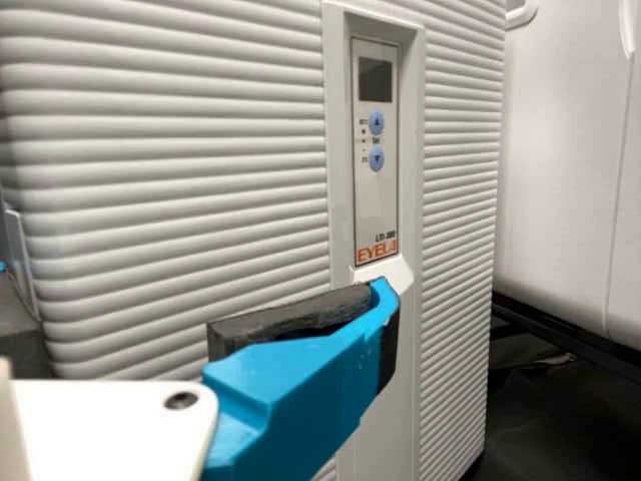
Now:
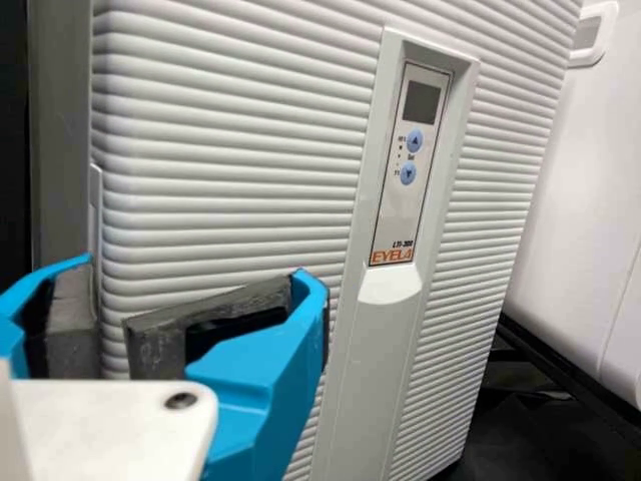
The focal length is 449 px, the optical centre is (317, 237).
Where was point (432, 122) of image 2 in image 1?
[389, 100]
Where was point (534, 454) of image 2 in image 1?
[552, 427]
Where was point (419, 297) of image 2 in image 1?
[413, 289]
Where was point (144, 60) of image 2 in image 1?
[47, 67]
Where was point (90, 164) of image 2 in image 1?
[6, 211]
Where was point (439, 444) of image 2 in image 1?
[460, 441]
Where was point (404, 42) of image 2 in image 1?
[345, 14]
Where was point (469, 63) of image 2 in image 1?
[415, 31]
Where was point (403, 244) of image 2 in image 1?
[385, 235]
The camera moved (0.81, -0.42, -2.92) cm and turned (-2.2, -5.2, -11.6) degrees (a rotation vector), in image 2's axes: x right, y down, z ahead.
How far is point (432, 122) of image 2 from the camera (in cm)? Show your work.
Match in image 1: (389, 100)
Lens distortion: small
With the camera's turn undone = (389, 100) rotated by (2.2, 5.2, 11.6) degrees = (461, 100)
Shift in x = 461 - 432 = 29 px
Pixels from centre = 461 - 317 = 144 px
Depth = (focal length × move right - pixels from centre × move ahead) / shift = (449 × 0.81 - 144 × (-2.92)) / 29 = (363.69 - (-420.48)) / 29 = 784.17 / 29 = 27.0 cm
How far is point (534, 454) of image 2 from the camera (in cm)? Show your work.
Match in image 1: (552, 427)
Lens distortion: small
With the camera's turn undone = (552, 427) rotated by (2.2, 5.2, 11.6) degrees = (558, 464)
Shift in x = 558 - 534 = 24 px
Pixels from centre = 558 - 317 = 241 px
Depth = (focal length × move right - pixels from centre × move ahead) / shift = (449 × 0.81 - 241 × (-2.92)) / 24 = (363.69 - (-703.72)) / 24 = 1067.41 / 24 = 44.5 cm
